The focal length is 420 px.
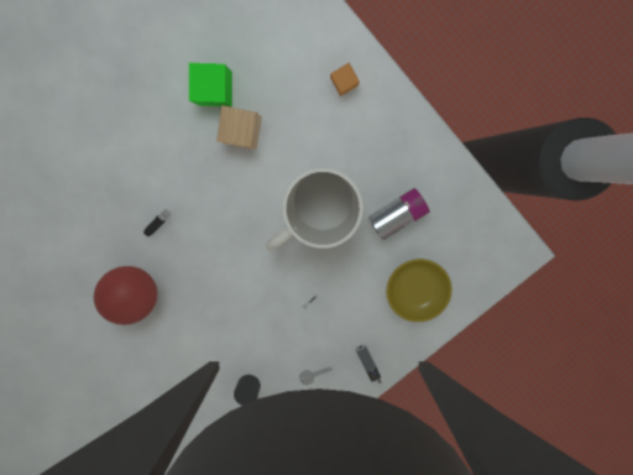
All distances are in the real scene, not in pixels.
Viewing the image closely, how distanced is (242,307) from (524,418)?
136.0 centimetres

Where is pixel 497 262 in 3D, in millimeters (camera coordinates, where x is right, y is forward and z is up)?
(214, 495, -30)

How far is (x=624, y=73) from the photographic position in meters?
1.269

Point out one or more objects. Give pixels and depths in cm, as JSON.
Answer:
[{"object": "block", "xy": [344, 79], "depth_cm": 44.4}, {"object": "battery", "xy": [399, 214], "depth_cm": 45.5}, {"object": "key", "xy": [310, 375], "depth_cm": 51.9}, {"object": "cube", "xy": [239, 128], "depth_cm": 44.0}, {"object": "mug", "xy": [319, 209], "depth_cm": 48.5}, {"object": "bowl", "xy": [419, 290], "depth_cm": 49.8}]

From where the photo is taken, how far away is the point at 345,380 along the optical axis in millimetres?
522

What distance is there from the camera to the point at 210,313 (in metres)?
0.512

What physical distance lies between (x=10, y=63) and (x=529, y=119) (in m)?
1.312

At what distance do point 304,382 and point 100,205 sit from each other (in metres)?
0.326

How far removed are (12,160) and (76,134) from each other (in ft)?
0.271

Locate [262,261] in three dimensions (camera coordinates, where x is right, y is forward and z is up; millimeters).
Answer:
(-64, 501, -29)

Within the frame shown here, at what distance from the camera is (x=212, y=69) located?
0.433 m

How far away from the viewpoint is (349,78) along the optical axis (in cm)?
44.3

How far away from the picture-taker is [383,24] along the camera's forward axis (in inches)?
49.67

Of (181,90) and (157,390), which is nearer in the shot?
(181,90)

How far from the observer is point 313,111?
472 millimetres

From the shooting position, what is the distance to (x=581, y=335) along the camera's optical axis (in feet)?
4.601
